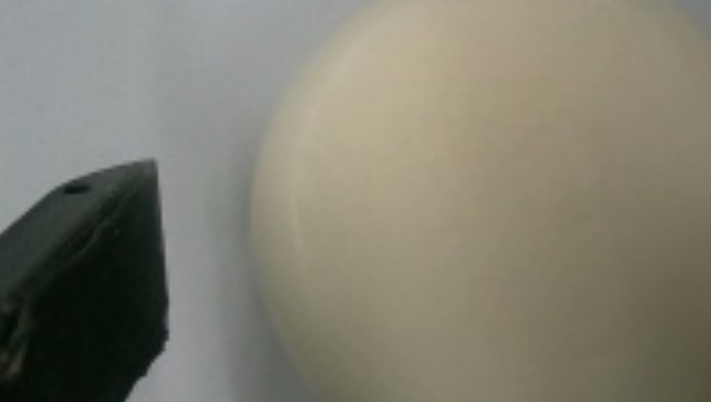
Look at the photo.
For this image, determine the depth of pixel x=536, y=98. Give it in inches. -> roughly 3.5 inches
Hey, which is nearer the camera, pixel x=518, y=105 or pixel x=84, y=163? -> pixel x=518, y=105
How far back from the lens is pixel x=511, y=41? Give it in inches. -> roughly 3.6 inches
